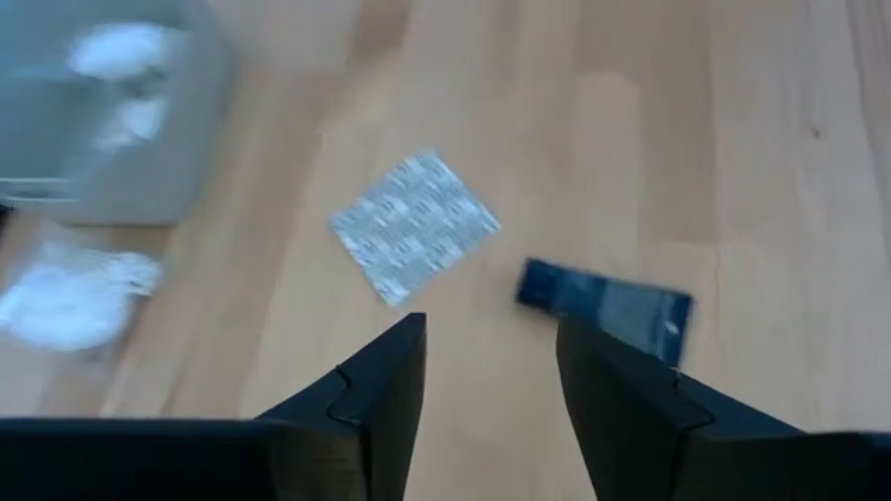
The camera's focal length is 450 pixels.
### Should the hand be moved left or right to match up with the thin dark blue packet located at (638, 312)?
For the thin dark blue packet located at (638, 312), it's right.

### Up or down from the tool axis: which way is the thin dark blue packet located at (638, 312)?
To aim directly at the thin dark blue packet located at (638, 312), the end effector must shift, in its own frame, down.

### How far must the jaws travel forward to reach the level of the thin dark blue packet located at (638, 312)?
13.7 centimeters more.

